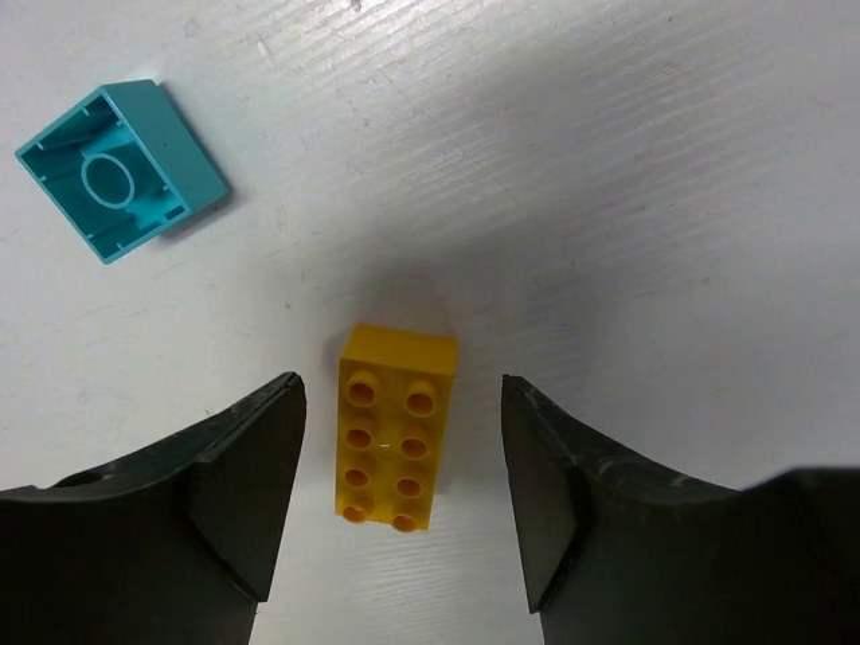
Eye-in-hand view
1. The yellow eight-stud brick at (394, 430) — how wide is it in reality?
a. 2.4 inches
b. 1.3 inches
b
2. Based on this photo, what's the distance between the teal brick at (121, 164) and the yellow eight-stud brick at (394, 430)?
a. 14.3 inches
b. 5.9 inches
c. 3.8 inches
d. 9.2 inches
c
